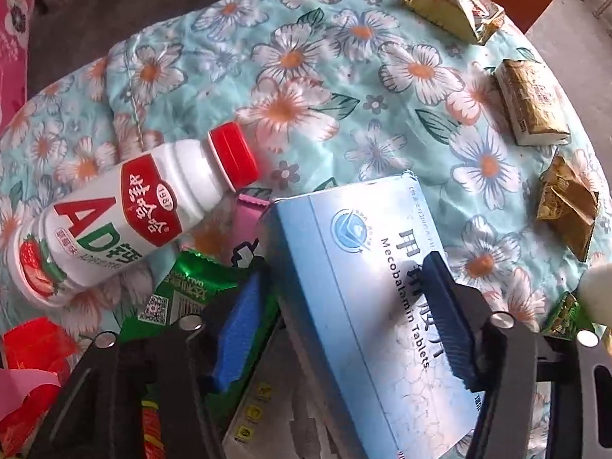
Prompt: Is it false that the bottle at [83, 239] sits right of the photo's centre?
Response: Yes

Prompt: In a horizontally flipped copy of this photo, which side would the bottle at [83, 239] be on compared with the red cap at [238, 164], left or right?
Response: Right

Prompt: Which of the bottle at [83, 239] or the red cap at [238, 164] leaves more empty space between itself and the bottom of the image?
Response: The red cap

Prompt: Measuring distance in pixels from the image's bottom edge, which of the bottle at [83, 239] or the red cap at [238, 164] is farther?
Response: The red cap

